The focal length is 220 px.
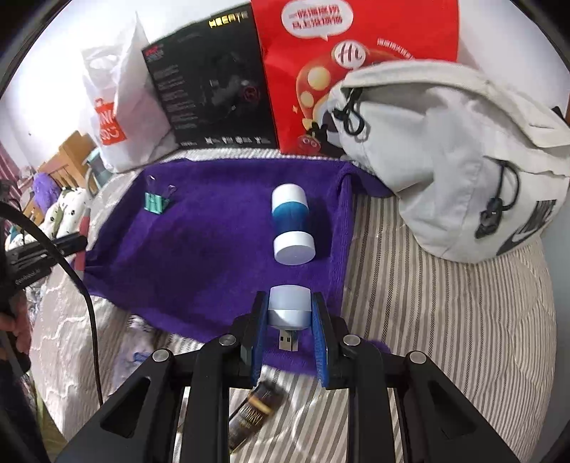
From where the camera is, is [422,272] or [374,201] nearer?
[422,272]

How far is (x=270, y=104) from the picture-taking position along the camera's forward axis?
261 mm

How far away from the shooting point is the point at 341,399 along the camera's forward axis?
0.140 m

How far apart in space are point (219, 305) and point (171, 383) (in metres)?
0.138

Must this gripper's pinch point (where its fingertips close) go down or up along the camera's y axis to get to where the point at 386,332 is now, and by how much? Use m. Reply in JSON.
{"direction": "down", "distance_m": 0.041}

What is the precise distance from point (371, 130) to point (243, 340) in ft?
0.578

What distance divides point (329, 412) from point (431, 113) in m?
0.243

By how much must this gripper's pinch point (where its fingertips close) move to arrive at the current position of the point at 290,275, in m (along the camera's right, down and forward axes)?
(0.000, -0.006, 0.072)

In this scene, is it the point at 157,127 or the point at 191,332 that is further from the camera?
the point at 157,127

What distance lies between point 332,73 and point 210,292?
0.266m

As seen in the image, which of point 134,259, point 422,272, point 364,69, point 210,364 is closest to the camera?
point 210,364

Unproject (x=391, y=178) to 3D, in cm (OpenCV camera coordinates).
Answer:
(8.6, -5.4, 16.7)

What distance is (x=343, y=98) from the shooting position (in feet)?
0.545

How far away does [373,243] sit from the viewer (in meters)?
0.216

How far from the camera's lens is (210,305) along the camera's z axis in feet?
0.639

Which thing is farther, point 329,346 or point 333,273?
point 333,273

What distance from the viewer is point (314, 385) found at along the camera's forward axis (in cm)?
14.9

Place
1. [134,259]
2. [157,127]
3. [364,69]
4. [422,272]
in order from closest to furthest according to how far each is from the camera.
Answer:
[364,69]
[422,272]
[134,259]
[157,127]

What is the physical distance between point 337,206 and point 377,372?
187 millimetres

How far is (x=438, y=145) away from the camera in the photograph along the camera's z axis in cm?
12.2

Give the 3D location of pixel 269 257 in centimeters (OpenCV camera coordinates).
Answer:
(-2.0, 1.5, 21.5)

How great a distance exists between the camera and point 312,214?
237mm

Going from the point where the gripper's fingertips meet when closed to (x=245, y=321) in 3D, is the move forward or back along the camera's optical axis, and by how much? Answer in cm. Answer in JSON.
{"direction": "back", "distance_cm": 3.7}

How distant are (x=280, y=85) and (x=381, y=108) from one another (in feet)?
0.462

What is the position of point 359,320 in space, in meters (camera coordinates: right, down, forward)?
(0.060, 0.068, 0.176)

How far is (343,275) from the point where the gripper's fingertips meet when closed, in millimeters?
54

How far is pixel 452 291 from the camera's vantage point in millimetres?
172
